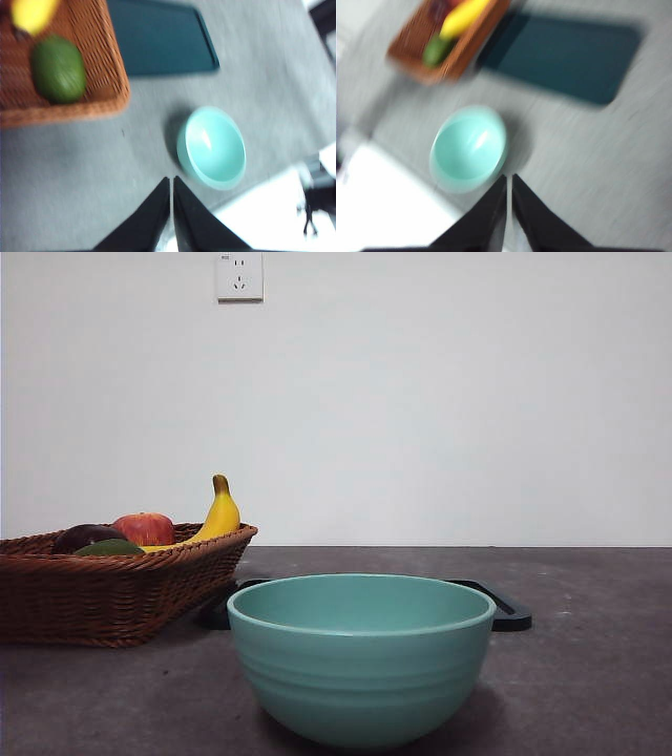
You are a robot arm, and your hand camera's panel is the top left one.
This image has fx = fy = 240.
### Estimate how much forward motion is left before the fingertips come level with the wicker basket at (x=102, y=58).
0.212 m

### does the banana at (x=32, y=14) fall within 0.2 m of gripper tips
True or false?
False

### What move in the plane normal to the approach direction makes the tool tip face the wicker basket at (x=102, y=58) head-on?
0.090 m to the left; 0.045 m up

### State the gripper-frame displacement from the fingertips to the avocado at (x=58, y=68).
0.125 m to the left; 0.039 m up; 0.161 m forward

